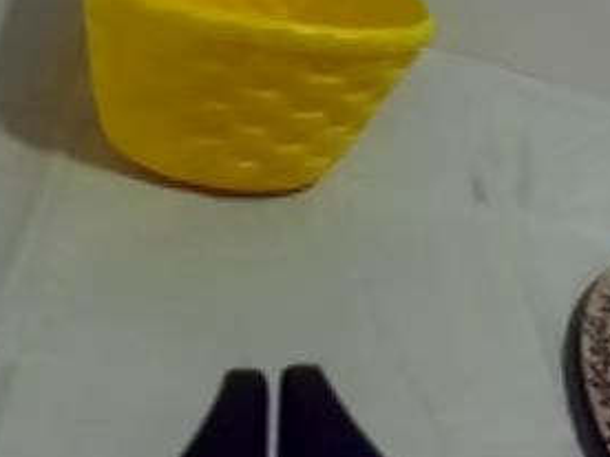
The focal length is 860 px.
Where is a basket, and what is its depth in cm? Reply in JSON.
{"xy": [259, 27], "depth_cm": 39.6}
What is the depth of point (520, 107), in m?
0.661
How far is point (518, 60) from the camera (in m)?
0.705
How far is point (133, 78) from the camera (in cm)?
42.6
